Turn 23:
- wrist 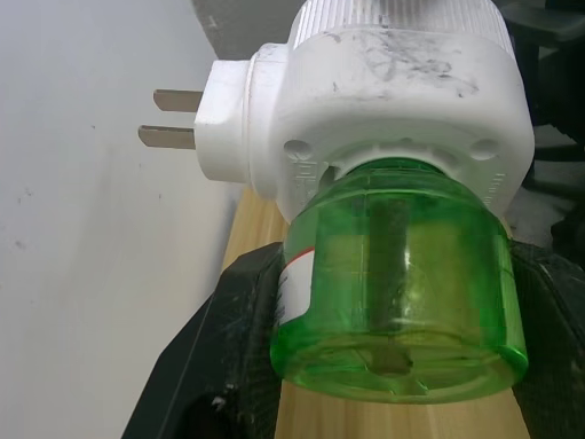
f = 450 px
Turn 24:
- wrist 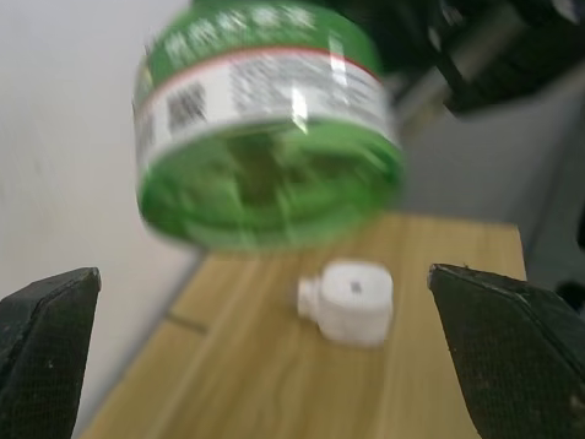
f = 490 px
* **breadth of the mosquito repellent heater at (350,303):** 3 inches
